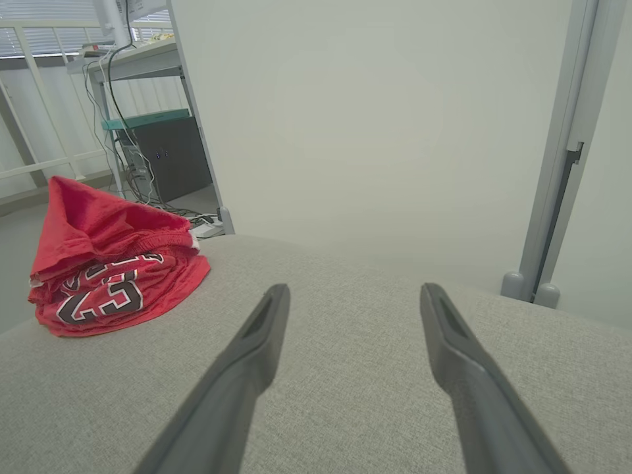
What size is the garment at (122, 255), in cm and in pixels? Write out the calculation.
True size ≈ 15.6 cm
Opposite edges: (107, 331), (134, 203)
Apparent size = √((134 − 107)² + (331 − 203)²) = 131 px
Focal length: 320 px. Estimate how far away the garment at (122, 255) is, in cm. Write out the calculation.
Distance = focal length × true size ÷ apparent size = 320 × 15.6 ÷ 131 = 38.1 cm
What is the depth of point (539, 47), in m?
0.488
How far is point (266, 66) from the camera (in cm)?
79.4
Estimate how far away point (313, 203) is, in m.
0.911
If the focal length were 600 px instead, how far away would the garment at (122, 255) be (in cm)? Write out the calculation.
Distance = focal length × true size ÷ apparent size = 600 × 15.6 ÷ 131 = 71.5 cm
